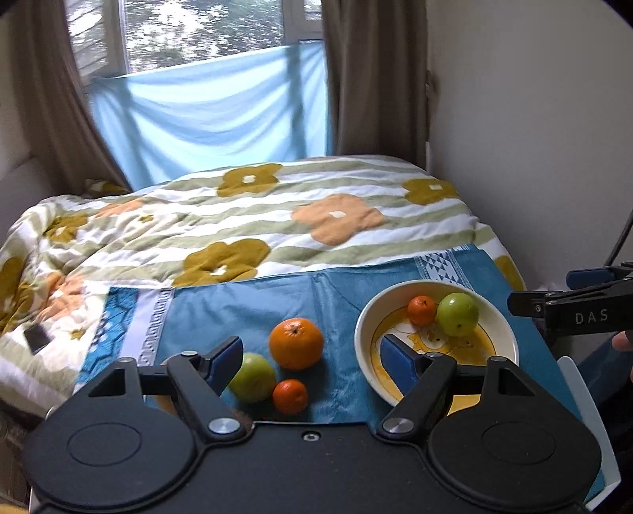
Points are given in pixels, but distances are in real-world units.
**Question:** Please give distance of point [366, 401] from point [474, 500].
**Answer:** 271 mm.

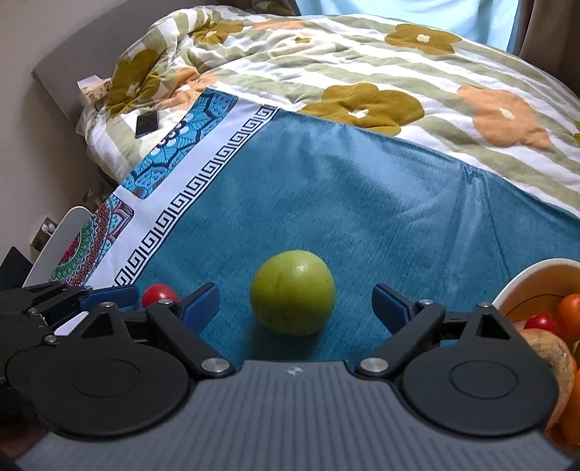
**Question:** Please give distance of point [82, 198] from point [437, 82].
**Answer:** 1523 mm.

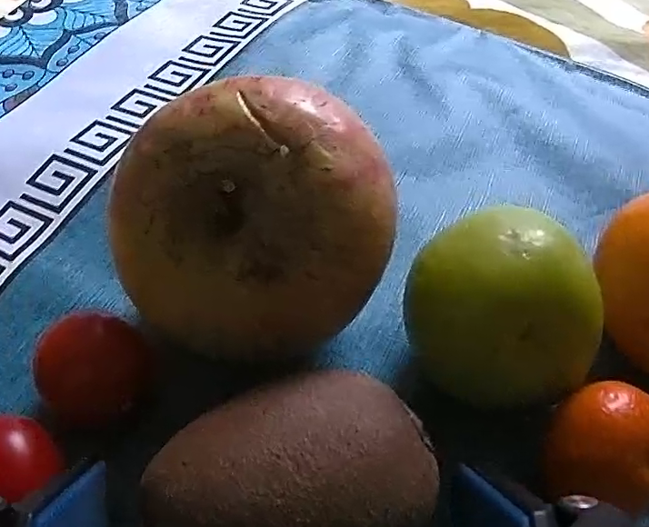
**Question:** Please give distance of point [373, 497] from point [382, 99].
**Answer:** 182 mm.

